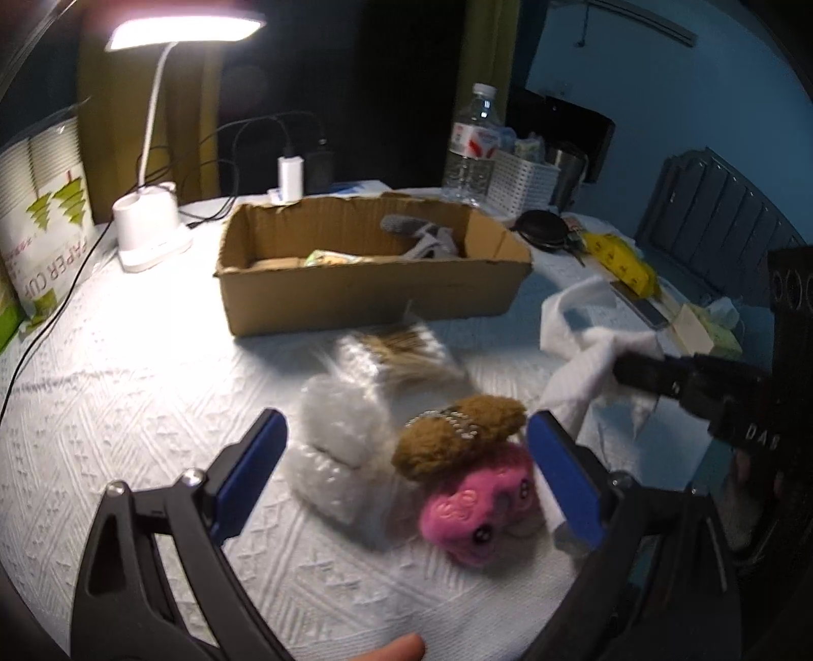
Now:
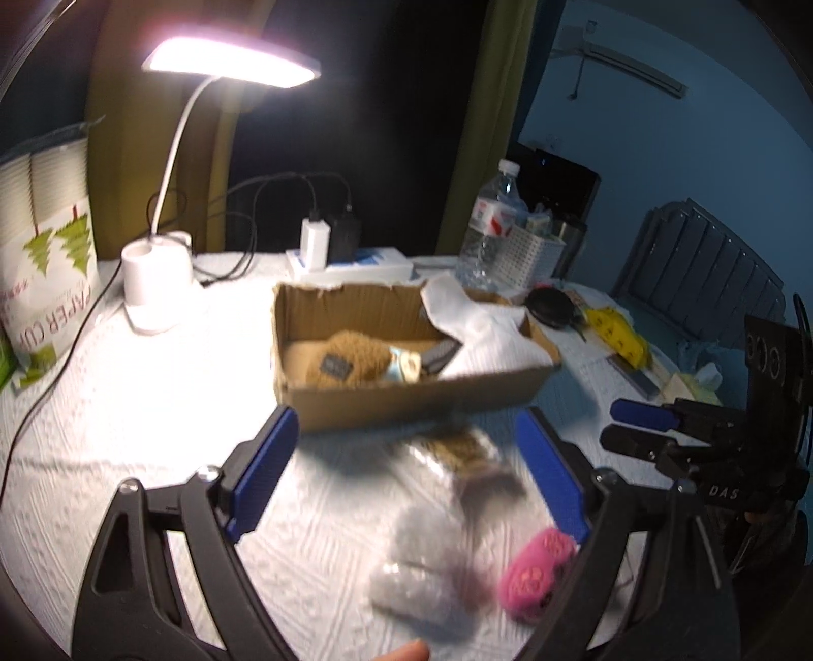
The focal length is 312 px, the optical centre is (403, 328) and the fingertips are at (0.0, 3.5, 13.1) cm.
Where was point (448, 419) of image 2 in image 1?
[398, 321]
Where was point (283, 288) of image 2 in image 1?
[244, 207]
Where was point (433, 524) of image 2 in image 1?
[341, 401]
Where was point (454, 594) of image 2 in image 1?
[363, 492]
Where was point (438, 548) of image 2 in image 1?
[345, 430]
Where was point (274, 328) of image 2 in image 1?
[225, 237]
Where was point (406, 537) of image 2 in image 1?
[311, 415]
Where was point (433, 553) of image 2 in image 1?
[339, 437]
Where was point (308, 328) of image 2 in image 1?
[272, 246]
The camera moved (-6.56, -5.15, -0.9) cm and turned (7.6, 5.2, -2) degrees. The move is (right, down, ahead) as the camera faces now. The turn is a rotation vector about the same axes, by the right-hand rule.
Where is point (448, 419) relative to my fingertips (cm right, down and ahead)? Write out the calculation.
Same point in image 1: (398, 321)
Lens distortion: small
With the camera's turn undone = (398, 321) rotated by (-7.6, -5.2, 2) degrees = (369, 362)
Shift in x = 369 - 448 = -79 px
Pixels from centre = 369 - 403 = -34 px
Depth = (focal length * move right - pixels from centre * move ahead) / shift = (312 * (-6.56) - (-34) * (-0.9)) / (-79) = (-2046.72 - 30.6) / (-79) = -2077.32 / (-79) = 26.3 cm
Right of the camera: about 3.9 cm
Down from the camera: about 7.9 cm
From the fingertips = (right, down, depth) - fingertips = (3.9, 7.9, 26.3) - (0.0, 3.5, 13.1) = (3.9, 4.4, 13.2) cm
Between the fingers? no
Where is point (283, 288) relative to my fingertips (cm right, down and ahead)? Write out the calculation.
Same point in image 1: (244, 207)
Lens distortion: too large to triangulate
Depth: about 26.5 cm
Right of the camera: about -10.8 cm
Down from the camera: about -3.6 cm
From the fingertips = (right, down, depth) - fingertips = (-10.8, -3.6, 26.5) - (0.0, 3.5, 13.1) = (-10.8, -7.1, 13.4) cm
Between the fingers? no
